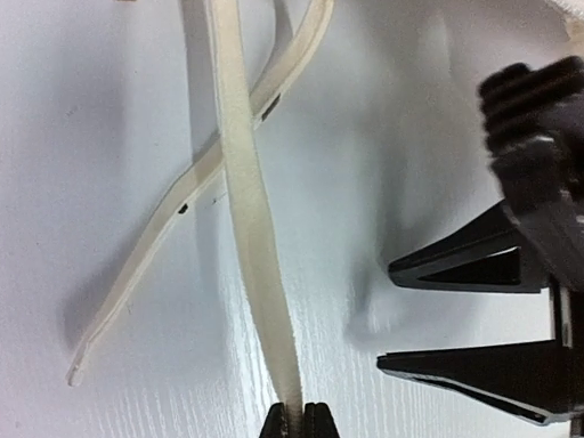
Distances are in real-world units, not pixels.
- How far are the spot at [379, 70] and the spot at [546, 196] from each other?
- 15.3 cm.
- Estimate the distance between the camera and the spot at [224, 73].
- 16.2 cm.
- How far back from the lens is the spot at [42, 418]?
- 13.0 cm.
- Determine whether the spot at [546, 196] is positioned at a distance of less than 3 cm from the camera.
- No.
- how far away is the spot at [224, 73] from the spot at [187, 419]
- 15.1 cm.
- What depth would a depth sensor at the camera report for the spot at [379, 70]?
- 18.5 cm.
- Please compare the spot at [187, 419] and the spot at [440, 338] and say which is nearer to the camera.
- The spot at [187, 419].
